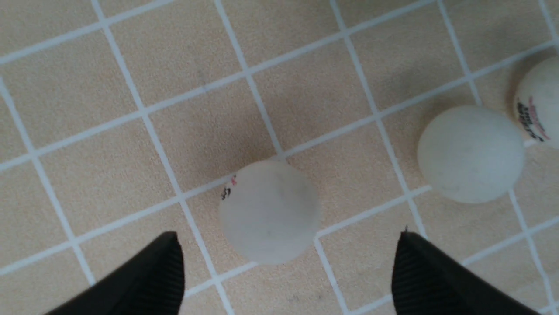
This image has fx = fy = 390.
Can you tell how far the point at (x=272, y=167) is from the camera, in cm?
The depth is 14.6 cm.
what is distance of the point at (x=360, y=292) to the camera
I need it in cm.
Somewhere near 17.9 cm.
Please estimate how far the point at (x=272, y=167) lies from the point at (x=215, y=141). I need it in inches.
roughly 1.4 in
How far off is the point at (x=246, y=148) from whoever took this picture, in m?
0.172 m, roughly.
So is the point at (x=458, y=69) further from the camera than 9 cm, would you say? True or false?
true
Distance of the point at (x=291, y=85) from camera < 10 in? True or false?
true
